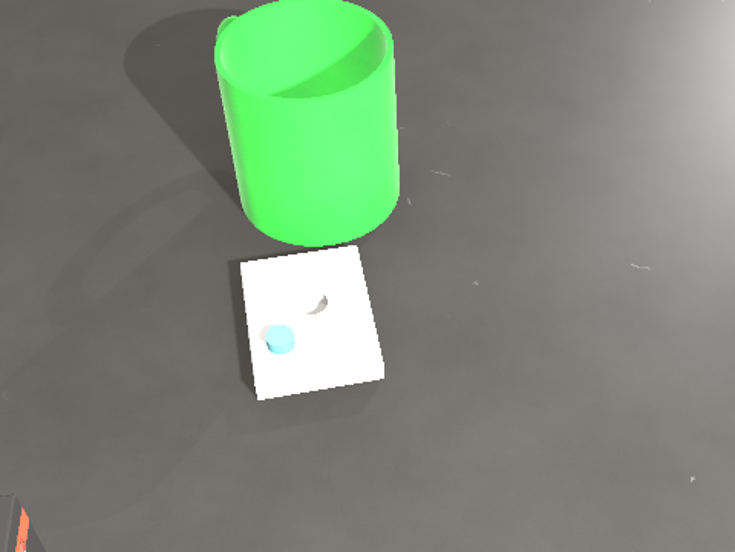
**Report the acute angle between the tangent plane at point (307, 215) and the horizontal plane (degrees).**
90

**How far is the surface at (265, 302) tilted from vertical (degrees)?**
90

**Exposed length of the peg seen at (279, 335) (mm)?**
7

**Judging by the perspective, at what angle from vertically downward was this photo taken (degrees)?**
43

